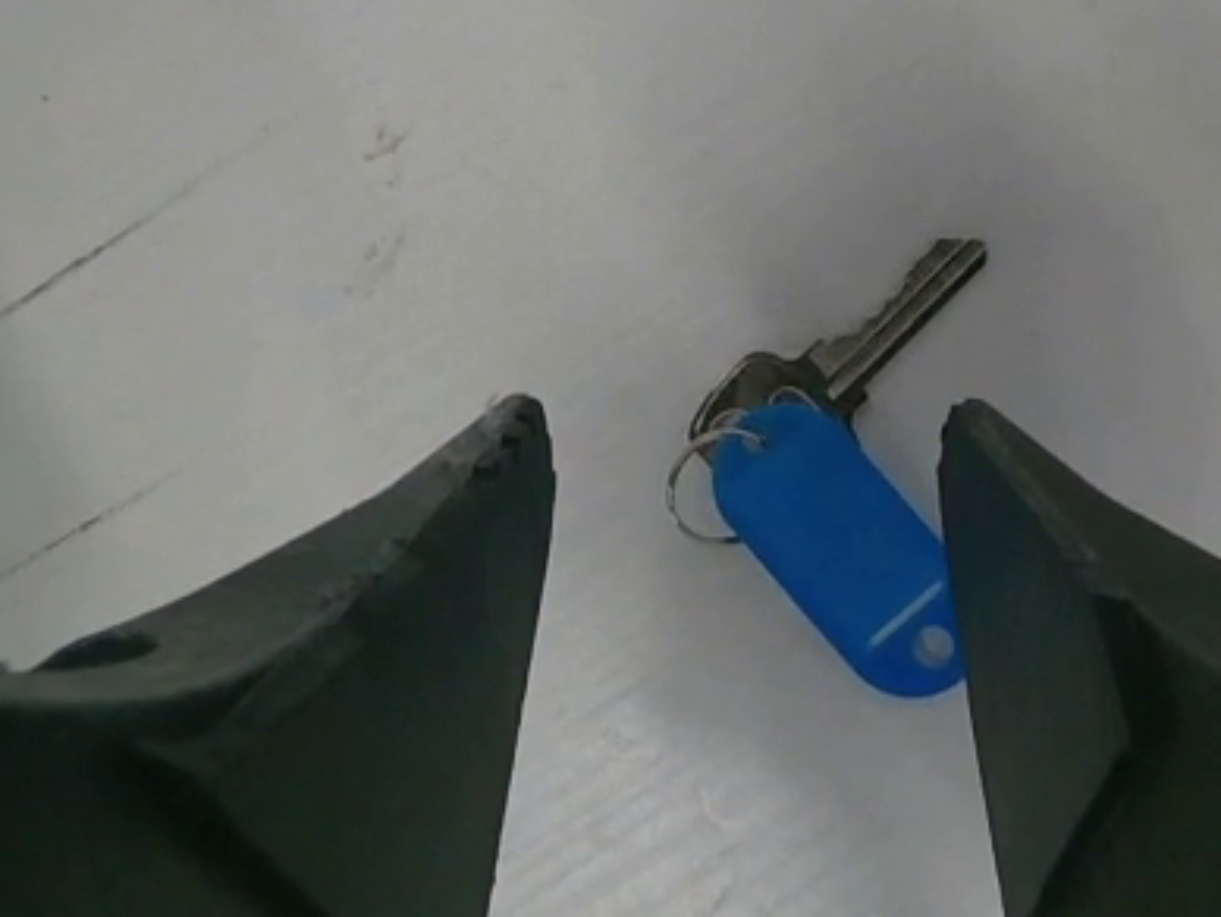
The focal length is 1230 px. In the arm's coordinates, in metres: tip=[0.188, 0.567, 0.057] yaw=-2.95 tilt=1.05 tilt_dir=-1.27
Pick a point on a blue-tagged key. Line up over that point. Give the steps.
Blue-tagged key: pixel (849, 548)
Going straight down, the gripper lands at: (785, 435)
Gap right in the picture ≈ 0.009 m
Gap up in the picture ≈ -0.016 m
Picture right, in the arm's axes = (cos(yaw), sin(yaw)) = (cos(-2.95), sin(-2.95)) = (-0.982, -0.190)
Picture up, in the arm's axes = (-sin(yaw), cos(yaw)) = (0.190, -0.982)
Move = gap right × picture right + gap up × picture up = 0.009 × (-0.982, -0.190) + (-0.016) × (0.190, -0.982) = (-0.012, 0.014) m
New position = tip + move = (0.188, 0.567) + (-0.012, 0.014) = (0.176, 0.581) m
Distance to move = √((-0.012)² + 0.014²) = 0.018 m
Lined up before the move (within 0.02 m)? 0.018 < 0.02, so yes
